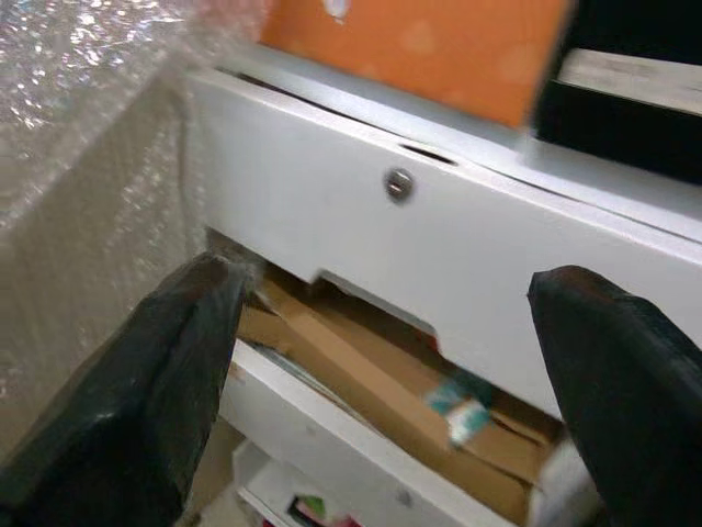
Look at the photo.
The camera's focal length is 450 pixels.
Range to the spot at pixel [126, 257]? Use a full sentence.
The range from the camera to the spot at pixel [126, 257] is 306mm.
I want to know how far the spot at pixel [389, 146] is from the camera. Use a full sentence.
From the lens, the spot at pixel [389, 146] is about 259mm away.
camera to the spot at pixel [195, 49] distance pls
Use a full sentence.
From the lens, the spot at pixel [195, 49] is about 243mm away.
